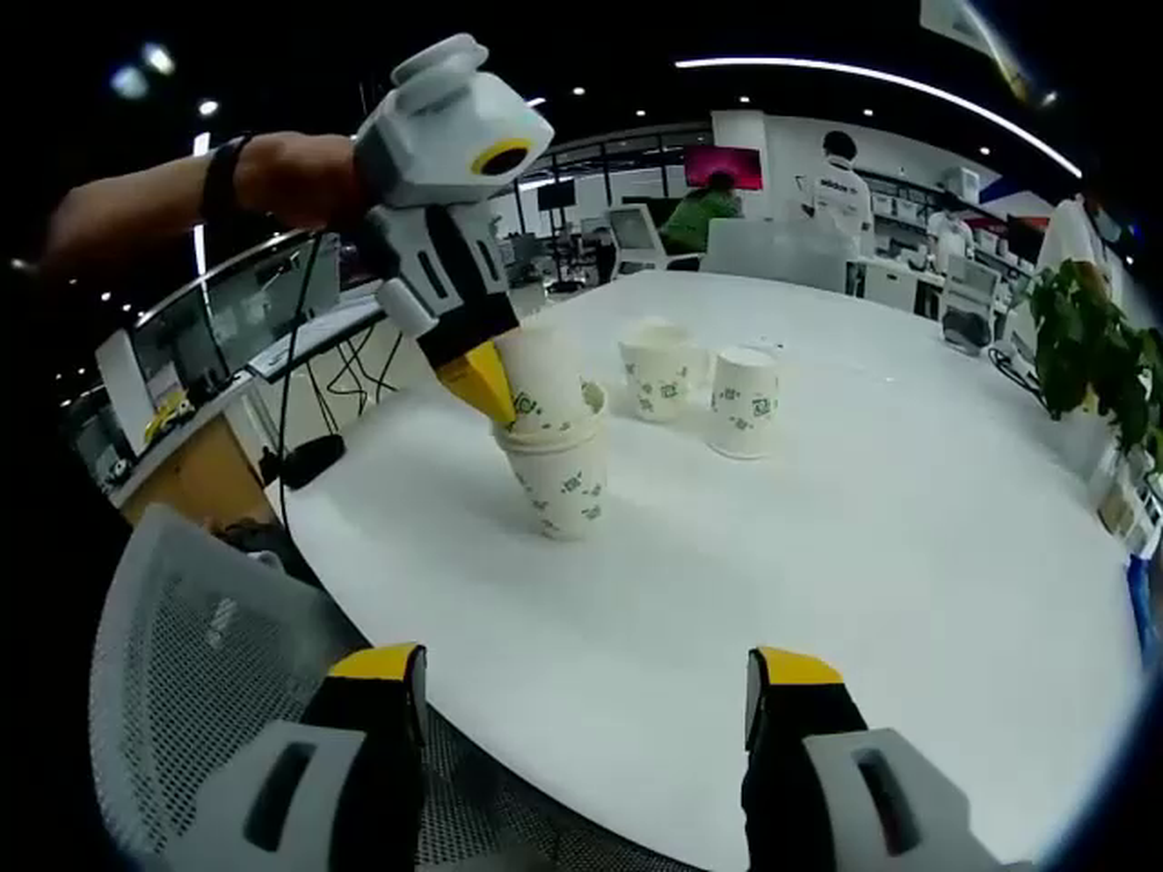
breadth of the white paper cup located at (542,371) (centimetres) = 3.7
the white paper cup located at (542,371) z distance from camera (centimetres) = 18.8
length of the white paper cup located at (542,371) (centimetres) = 5.7
